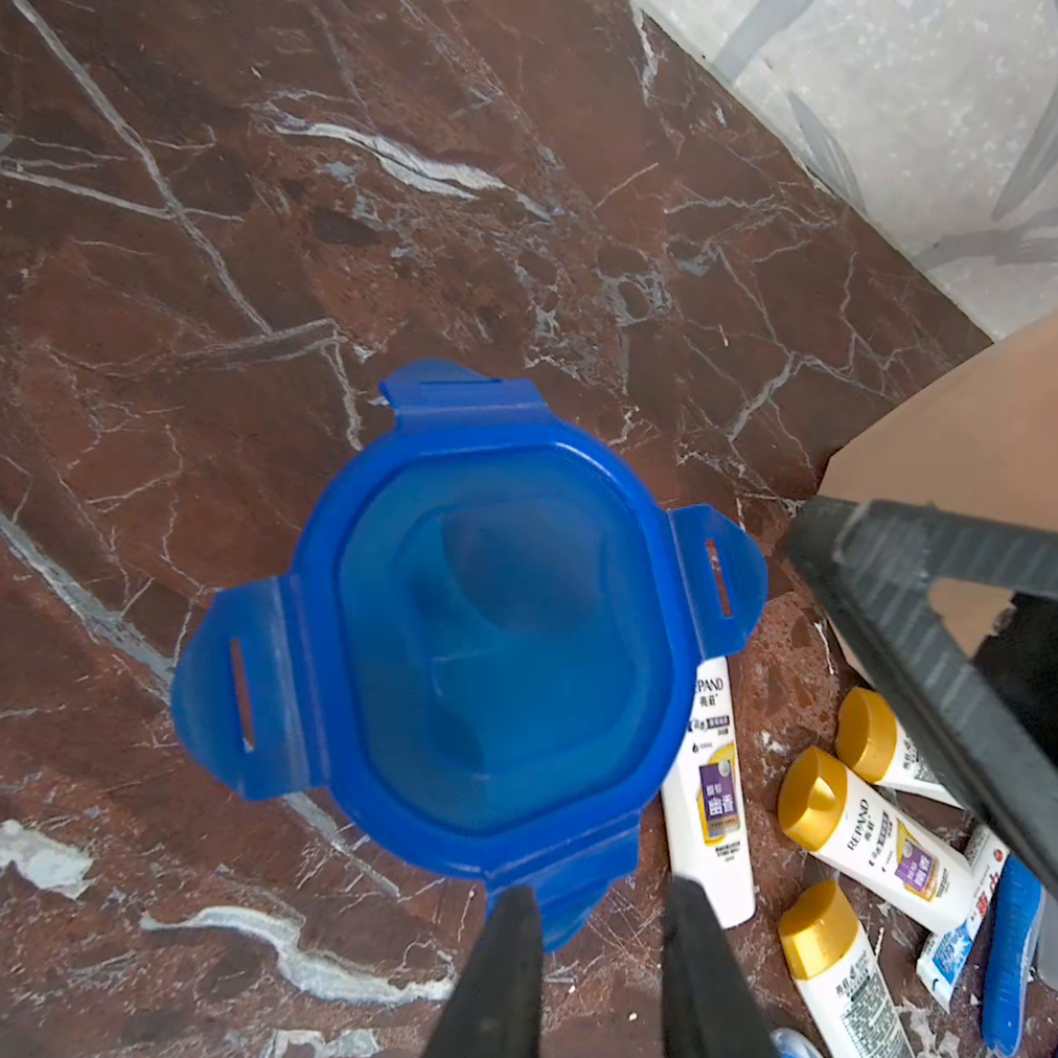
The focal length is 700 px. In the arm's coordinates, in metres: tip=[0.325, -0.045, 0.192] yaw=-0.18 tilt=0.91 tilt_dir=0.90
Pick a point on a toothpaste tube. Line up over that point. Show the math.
Toothpaste tube: at (943, 958)
Where the gripper would land: (328, 818)
Gap right in the picture ~ 0.312 m
Gap up in the picture ~ -0.076 m
Picture right, in the arm's axes = (cos(yaw), sin(yaw)) = (cos(-0.18), sin(-0.18)) = (0.984, -0.179)
Picture up, in the arm's axes = (-sin(yaw), cos(yaw)) = (0.179, 0.984)
Move = gap right * picture right + gap up * picture up = 0.312 * (0.984, -0.179) + (-0.076) * (0.179, 0.984) = (0.293, -0.131) m
New position = tip + move = (0.325, -0.045) + (0.293, -0.131) = (0.618, -0.176) m
Distance to move = sqrt(0.293**2 + (-0.131)**2) = 0.321 m
Already lined up (within 0.02 m)? 0.321 >= 0.02, so no
